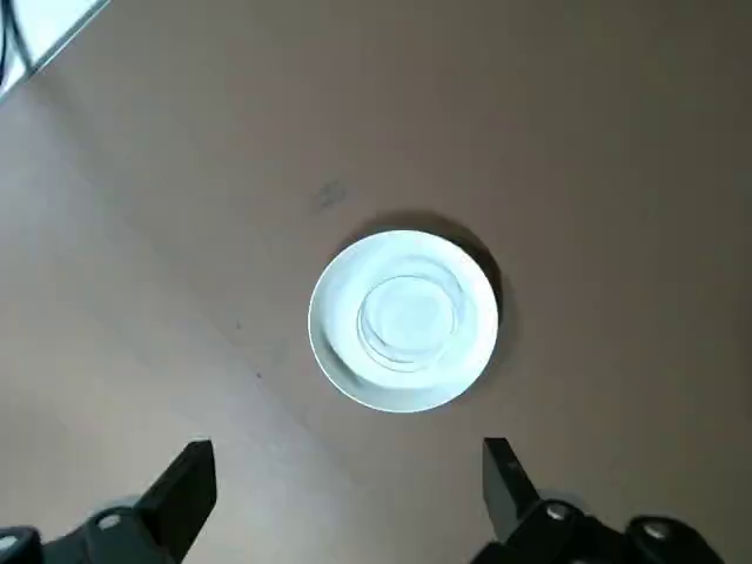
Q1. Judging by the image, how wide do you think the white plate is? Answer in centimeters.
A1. 18.4

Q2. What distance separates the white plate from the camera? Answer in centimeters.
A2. 45.6

